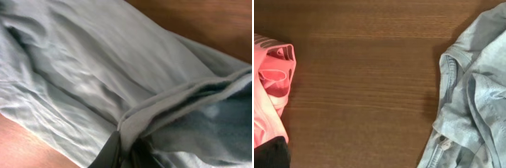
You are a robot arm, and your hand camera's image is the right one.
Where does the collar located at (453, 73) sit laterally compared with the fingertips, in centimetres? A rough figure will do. 7 centimetres right
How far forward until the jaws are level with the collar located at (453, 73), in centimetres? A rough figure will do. 19 centimetres
